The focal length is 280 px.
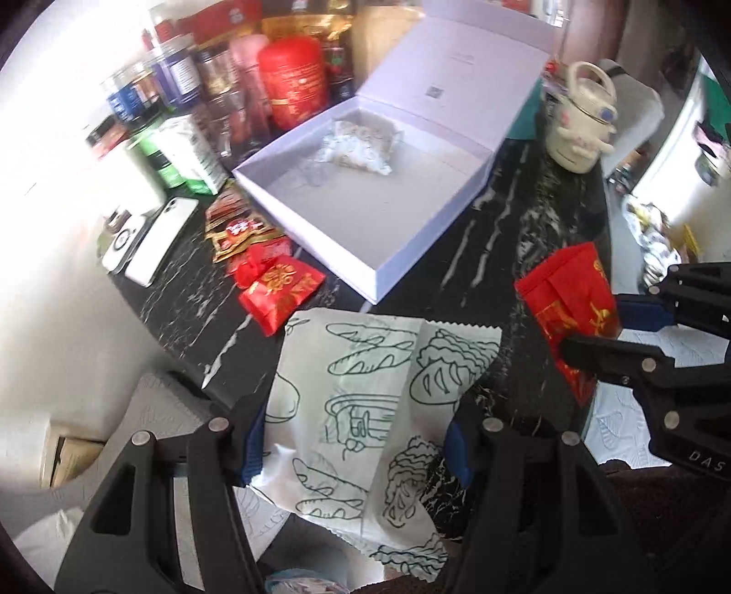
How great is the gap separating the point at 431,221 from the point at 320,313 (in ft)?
0.583

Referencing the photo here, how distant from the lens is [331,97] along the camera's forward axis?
426mm

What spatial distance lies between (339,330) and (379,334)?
1.3 cm

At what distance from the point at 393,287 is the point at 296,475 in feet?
0.729

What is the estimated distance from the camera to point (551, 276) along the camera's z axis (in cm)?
10.8

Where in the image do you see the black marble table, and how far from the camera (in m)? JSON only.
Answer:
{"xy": [503, 238], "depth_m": 0.291}

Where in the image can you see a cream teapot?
[578, 133]

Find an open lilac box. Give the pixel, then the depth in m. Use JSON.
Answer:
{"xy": [379, 192], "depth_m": 0.325}

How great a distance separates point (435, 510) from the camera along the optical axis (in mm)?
184

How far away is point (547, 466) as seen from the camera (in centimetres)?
5.6

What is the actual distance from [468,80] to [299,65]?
235mm

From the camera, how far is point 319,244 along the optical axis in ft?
0.851

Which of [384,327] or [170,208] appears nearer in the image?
[384,327]

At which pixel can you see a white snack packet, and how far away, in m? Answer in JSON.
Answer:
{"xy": [366, 402], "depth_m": 0.074}

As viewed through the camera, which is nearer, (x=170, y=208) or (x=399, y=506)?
(x=399, y=506)

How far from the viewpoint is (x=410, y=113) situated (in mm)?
315

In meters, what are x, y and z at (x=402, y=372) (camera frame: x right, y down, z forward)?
(0.013, 0.023, 0.078)

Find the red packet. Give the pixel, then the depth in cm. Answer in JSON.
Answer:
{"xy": [569, 304], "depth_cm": 10.0}

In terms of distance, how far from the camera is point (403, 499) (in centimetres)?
6.4

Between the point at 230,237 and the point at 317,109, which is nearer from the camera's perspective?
the point at 230,237

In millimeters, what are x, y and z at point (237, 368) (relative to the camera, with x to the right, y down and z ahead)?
(-117, 74, 252)

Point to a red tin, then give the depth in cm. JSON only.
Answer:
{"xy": [295, 87], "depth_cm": 32.5}

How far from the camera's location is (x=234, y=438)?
7.0 cm
